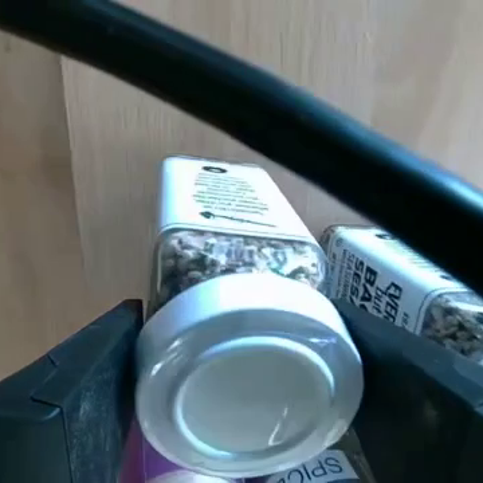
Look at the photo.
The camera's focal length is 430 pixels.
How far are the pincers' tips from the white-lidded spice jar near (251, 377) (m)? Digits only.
0.028

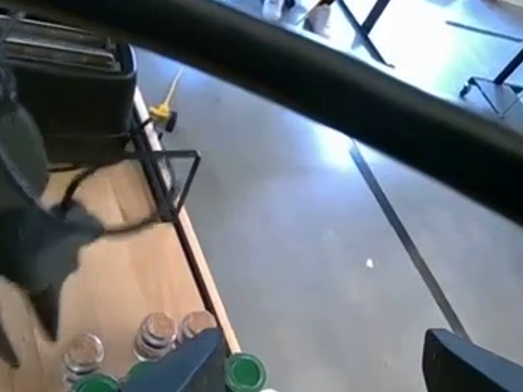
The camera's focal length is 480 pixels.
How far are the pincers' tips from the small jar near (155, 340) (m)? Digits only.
0.426

